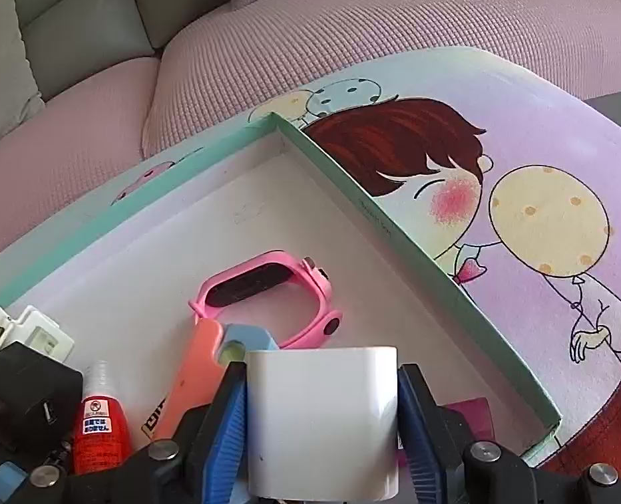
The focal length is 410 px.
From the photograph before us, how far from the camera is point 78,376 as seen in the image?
169mm

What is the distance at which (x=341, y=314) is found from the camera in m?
0.166

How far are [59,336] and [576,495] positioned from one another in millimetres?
249

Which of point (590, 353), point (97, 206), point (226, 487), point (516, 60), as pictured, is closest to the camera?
point (226, 487)

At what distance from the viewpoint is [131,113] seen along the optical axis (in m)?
0.515

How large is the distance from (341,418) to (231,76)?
16.01 inches

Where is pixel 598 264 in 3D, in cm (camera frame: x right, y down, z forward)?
(12.3, 0.4, 14.4)

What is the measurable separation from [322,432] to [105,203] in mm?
284

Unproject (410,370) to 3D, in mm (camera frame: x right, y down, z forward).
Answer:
(27, 32, 104)

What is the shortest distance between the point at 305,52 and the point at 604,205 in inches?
13.39

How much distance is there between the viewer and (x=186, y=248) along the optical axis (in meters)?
0.234

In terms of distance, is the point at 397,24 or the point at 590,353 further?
the point at 397,24

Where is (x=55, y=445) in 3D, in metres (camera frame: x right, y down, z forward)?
(-0.122, 0.091, 0.151)

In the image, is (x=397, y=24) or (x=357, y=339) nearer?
(x=357, y=339)

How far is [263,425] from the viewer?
97mm

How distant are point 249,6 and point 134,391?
2.096 feet

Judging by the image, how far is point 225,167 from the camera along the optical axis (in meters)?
0.256

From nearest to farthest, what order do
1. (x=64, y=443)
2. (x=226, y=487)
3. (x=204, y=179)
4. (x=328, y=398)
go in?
(x=226, y=487), (x=328, y=398), (x=64, y=443), (x=204, y=179)

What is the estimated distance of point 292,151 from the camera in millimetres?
251

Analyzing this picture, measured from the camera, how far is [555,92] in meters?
0.241

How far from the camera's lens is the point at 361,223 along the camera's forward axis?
0.197 m

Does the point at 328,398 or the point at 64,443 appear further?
the point at 64,443

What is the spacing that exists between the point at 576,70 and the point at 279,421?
56.3 centimetres
